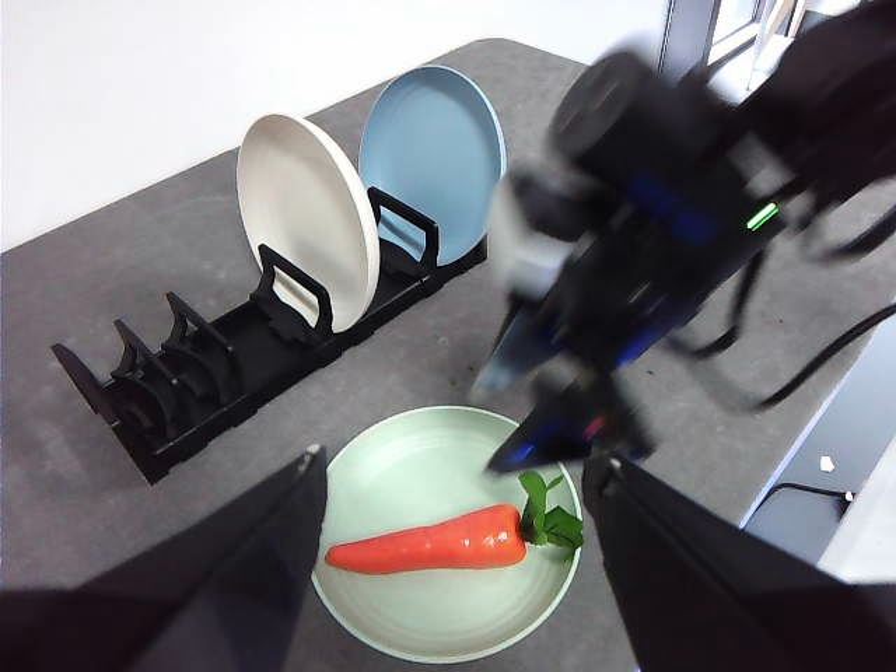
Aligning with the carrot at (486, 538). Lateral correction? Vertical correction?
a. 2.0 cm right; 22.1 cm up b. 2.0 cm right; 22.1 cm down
b

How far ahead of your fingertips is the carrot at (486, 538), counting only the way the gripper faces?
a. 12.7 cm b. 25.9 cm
b

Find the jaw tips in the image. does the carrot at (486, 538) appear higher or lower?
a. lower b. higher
a

